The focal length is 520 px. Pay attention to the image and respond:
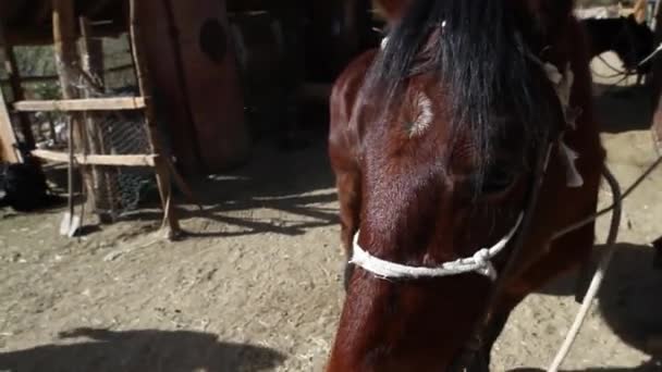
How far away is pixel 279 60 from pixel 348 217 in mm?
6169

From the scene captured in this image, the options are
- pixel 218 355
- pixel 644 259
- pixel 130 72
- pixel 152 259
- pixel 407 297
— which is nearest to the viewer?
pixel 407 297

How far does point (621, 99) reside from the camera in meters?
8.83

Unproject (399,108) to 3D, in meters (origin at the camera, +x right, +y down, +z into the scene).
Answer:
(0.18, -0.21, 1.40)

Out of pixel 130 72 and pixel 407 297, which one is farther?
pixel 130 72

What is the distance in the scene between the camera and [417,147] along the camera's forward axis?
4.35 feet

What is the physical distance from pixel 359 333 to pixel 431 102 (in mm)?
624

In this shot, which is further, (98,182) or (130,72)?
(130,72)

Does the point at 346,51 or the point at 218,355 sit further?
the point at 346,51

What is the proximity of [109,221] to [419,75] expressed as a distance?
5.05 metres

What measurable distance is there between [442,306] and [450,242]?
0.57 feet

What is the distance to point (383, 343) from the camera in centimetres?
132

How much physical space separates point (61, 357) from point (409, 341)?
9.76 ft

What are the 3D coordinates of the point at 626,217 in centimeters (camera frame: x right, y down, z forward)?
(259, 27, 456)

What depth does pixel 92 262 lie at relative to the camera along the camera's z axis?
15.6 feet

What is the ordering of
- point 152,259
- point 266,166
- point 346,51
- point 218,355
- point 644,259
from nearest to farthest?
point 218,355
point 644,259
point 152,259
point 266,166
point 346,51

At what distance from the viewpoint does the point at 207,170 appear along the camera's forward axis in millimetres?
6816

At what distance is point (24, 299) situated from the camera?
165 inches

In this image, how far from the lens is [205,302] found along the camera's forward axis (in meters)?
3.93

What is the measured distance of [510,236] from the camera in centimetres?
141

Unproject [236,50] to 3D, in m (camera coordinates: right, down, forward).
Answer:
(-1.61, -2.32, 8.91)

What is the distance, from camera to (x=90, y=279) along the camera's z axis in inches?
175

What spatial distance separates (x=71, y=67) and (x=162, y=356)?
332 centimetres
